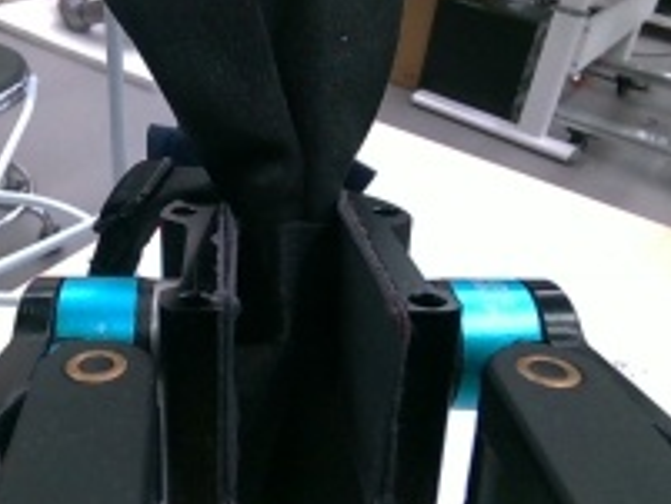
est. distance pixel <255, 332> to the folded cloth at <238, 21>:
4.1 cm
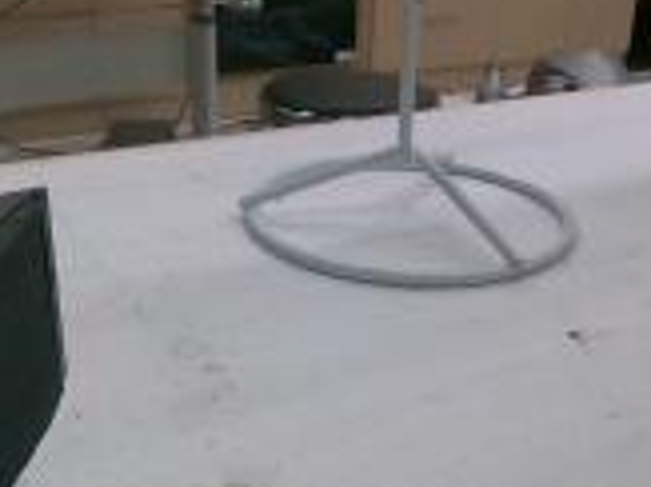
est. distance the stand at <409, 213> to pixel <325, 185>:
4.9 cm
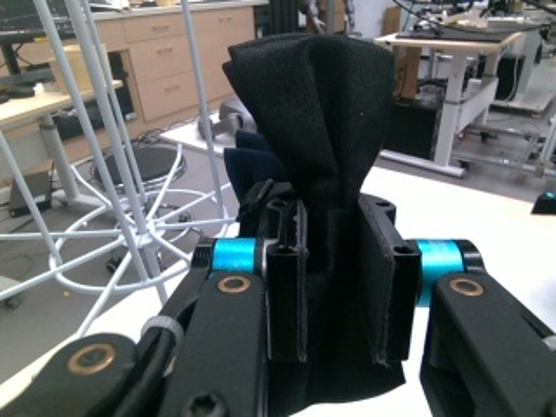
est. distance pixel <416, 195> to pixel <443, 362>:
64.5 cm
